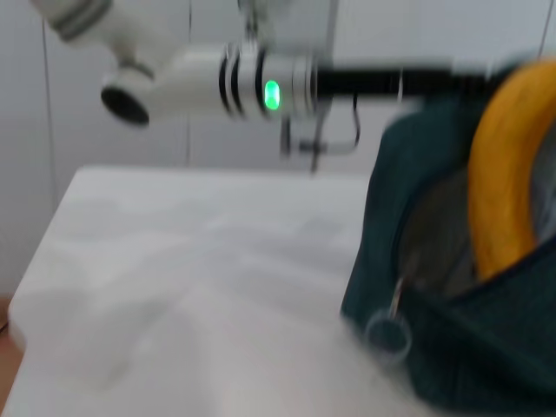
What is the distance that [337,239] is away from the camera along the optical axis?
2.046 feet

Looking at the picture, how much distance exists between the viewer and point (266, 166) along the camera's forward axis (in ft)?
4.51

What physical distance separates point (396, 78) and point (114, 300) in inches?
11.12

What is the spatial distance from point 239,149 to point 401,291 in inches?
40.65

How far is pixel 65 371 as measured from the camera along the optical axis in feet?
1.13

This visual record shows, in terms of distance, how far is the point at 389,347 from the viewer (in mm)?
377

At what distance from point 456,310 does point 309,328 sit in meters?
0.15

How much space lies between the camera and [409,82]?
39.0 centimetres

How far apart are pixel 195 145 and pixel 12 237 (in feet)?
1.70

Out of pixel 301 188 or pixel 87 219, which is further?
pixel 301 188

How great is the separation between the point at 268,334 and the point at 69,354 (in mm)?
145

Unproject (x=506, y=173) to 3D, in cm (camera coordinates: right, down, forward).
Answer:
(14.1, -2.3, 33.5)

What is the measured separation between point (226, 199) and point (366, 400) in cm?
38.7

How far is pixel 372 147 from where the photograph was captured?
1059 millimetres

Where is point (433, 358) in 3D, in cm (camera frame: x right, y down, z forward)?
(9.8, 9.6, 34.5)

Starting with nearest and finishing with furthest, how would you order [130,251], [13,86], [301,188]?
[130,251] → [301,188] → [13,86]

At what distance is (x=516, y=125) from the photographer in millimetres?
333

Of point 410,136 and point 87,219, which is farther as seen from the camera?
point 87,219

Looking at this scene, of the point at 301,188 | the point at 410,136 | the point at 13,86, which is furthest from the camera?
the point at 13,86

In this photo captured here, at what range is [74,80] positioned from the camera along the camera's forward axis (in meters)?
1.24

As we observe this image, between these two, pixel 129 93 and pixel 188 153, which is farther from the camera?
pixel 188 153

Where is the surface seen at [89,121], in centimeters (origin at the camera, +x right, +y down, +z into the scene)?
(-46.9, -21.4, 127.5)

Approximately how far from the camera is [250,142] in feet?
4.43
